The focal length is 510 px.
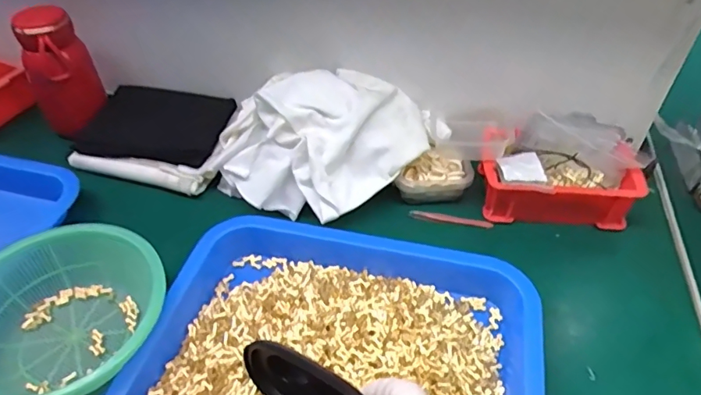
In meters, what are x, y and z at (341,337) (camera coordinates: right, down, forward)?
(-0.007, 0.102, 0.375)

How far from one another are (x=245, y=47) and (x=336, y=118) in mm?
501

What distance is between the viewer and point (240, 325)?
40.7 cm

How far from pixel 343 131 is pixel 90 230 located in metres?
0.247

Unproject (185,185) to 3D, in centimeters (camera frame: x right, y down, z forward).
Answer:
(-17.9, -1.3, 55.6)

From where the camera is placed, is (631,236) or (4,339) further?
(631,236)

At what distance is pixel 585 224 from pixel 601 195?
1.71 inches

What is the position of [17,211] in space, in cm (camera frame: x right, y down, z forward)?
(-37.2, 1.5, 57.5)

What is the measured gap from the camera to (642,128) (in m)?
0.546

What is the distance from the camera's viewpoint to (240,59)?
976mm

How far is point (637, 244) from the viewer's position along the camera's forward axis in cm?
51.4

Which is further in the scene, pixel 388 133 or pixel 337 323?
pixel 388 133

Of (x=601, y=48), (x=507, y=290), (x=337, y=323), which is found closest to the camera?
(x=337, y=323)

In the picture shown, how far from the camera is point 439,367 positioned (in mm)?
380

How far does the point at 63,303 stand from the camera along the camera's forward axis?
1.492ft

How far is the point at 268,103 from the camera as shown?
0.512m

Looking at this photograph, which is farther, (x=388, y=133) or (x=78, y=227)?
(x=388, y=133)

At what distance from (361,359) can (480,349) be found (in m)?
0.111

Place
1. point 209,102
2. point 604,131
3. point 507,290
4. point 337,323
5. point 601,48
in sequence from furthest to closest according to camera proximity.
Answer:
1. point 209,102
2. point 601,48
3. point 604,131
4. point 507,290
5. point 337,323

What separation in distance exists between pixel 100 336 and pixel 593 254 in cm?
46.5

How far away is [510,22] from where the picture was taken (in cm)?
59.8

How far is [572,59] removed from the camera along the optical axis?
1.921 ft

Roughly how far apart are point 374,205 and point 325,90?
126 millimetres
